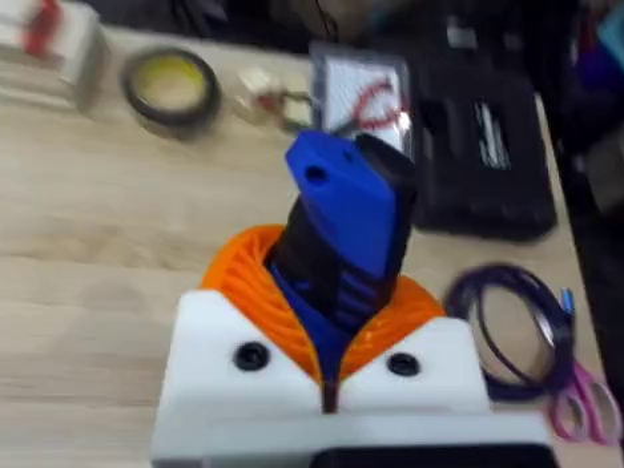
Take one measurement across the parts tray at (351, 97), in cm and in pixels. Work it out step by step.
True size ≈ 12.9 cm
Edges: (311, 101), (410, 99)
Apparent size = √((410 − 311)² + (101 − 99)²) = 99 px
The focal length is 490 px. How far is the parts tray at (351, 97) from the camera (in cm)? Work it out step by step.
Depth = focal length × true size / apparent size = 490 × 12.9 / 99 = 63.8 cm
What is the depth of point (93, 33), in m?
0.560
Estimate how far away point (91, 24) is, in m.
0.553
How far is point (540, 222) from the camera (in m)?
0.574
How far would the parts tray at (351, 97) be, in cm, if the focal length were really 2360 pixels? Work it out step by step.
Depth = focal length × true size / apparent size = 2360 × 12.9 / 99 = 307.5 cm
